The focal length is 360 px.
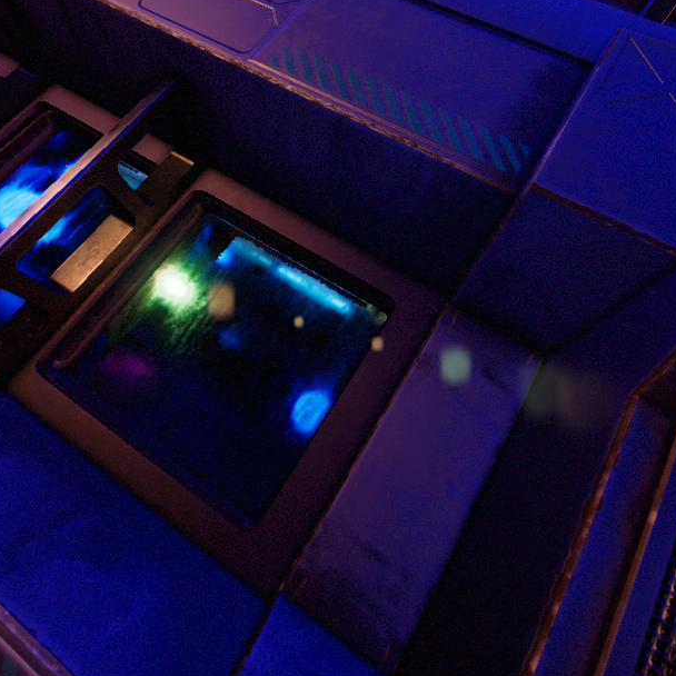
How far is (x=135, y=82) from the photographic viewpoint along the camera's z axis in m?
1.69

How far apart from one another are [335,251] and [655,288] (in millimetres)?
1160

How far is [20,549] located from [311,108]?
165cm

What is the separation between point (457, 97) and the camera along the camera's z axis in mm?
1265

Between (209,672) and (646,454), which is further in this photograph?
(209,672)

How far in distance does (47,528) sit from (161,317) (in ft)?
3.25

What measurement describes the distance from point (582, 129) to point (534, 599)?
1228mm

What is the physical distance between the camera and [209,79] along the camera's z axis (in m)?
1.45

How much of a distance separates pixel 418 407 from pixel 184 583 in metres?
0.98

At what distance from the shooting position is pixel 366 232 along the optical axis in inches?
62.9

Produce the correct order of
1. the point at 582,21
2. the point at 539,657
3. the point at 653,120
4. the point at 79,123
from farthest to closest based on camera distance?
the point at 79,123, the point at 582,21, the point at 653,120, the point at 539,657

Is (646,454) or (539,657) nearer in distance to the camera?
(539,657)

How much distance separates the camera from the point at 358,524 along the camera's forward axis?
4.05 ft

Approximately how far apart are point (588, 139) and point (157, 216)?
176 cm

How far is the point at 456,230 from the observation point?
1352 millimetres

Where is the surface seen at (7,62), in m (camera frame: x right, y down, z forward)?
(-2.00, -1.66, 2.08)

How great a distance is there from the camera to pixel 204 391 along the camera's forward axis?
1670mm

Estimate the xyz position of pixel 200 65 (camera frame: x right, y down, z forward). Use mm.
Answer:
(-561, -1112, 1418)

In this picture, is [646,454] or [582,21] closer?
[646,454]

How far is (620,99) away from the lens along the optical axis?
1.08 metres

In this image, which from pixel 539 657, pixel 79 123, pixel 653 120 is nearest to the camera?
pixel 539 657

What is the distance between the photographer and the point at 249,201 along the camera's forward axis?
1774 millimetres

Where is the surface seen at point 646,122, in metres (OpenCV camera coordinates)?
(0.91, -0.63, 1.05)
